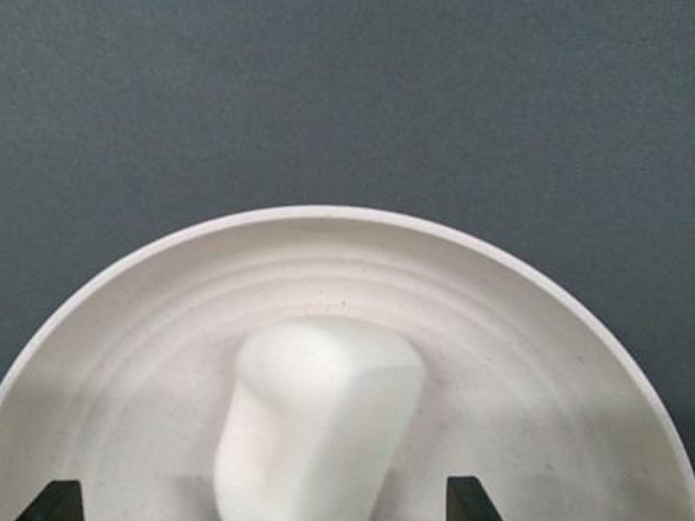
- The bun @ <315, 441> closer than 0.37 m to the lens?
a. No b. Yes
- b. Yes
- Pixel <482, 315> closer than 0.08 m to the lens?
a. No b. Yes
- a. No
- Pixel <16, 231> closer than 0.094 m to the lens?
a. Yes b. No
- b. No
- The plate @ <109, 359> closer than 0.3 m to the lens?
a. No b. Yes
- b. Yes
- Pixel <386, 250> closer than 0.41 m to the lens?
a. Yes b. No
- a. Yes
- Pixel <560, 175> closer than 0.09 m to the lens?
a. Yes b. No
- b. No
